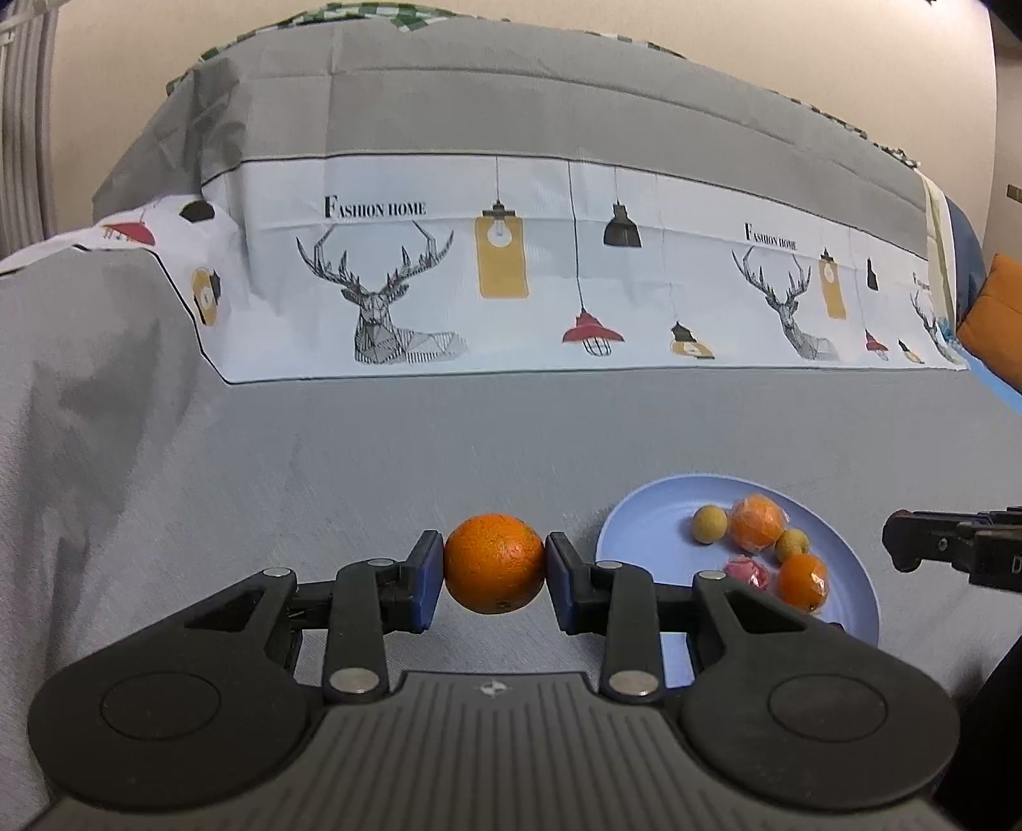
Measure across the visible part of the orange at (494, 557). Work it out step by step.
True span ≈ 3.1 cm
Endpoints: (494, 514), (494, 613)
Span in the image = 613 - 514 = 99 px
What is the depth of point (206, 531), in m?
0.273
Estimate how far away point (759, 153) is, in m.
0.618
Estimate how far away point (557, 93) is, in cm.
53.6
